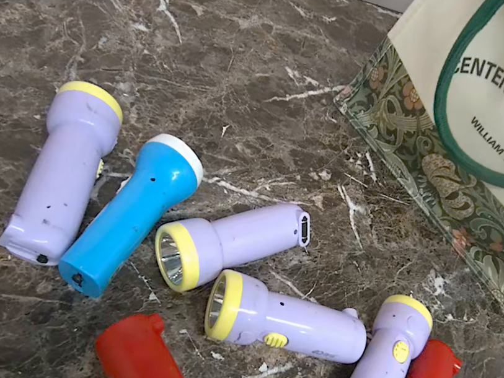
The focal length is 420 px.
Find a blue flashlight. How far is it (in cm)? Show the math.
Pixel: (168, 173)
Endpoints: (79, 291), (186, 144)
Apparent size = sqrt((186 - 79)**2 + (291 - 144)**2) = 182 px
True size ~ 11.8 cm
Distance from the camera = focal length * true size / apparent size = 420 * 11.8 / 182 = 27.2 cm
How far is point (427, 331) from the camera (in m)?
0.343
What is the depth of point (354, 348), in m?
0.316
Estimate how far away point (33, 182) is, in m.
0.259
